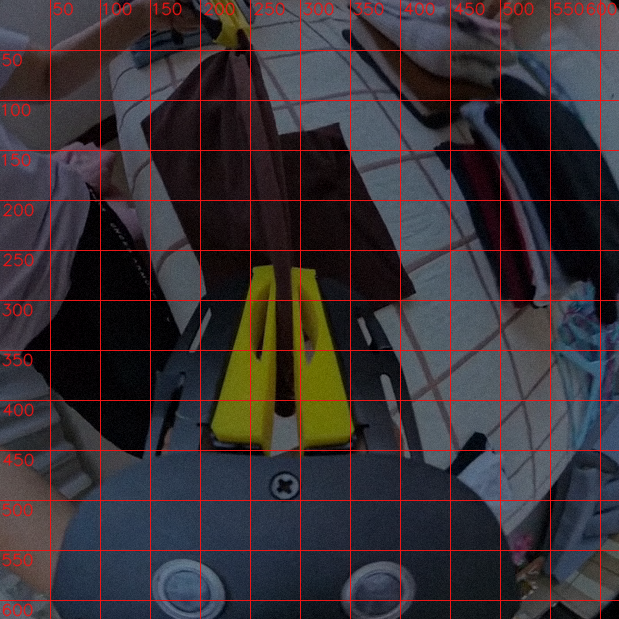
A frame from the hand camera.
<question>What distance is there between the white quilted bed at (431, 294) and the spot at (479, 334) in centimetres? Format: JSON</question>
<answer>{"value_cm": 16.4}</answer>
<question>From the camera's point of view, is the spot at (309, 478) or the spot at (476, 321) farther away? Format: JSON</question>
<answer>{"value": "spot at (476, 321)"}</answer>
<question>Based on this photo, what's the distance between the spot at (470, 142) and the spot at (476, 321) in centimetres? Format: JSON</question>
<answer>{"value_cm": 52.3}</answer>
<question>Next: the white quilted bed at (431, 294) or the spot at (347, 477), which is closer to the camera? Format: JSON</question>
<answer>{"value": "spot at (347, 477)"}</answer>
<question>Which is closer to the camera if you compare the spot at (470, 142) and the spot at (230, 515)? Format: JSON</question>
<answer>{"value": "spot at (230, 515)"}</answer>
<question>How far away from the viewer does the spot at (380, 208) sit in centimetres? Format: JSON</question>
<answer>{"value_cm": 48.3}</answer>
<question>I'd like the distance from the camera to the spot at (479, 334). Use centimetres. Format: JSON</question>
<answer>{"value_cm": 49.8}</answer>
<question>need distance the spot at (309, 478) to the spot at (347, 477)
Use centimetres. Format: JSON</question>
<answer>{"value_cm": 0.9}</answer>
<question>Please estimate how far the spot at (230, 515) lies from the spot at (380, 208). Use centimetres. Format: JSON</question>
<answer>{"value_cm": 53.5}</answer>
